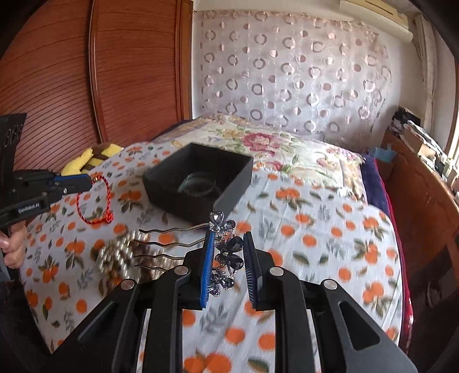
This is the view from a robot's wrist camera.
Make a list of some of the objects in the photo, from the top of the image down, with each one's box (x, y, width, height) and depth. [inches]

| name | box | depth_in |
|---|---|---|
| floral blanket | [155, 114, 211, 88] | 37.0 |
| black open box | [143, 143, 110, 82] | 12.0 |

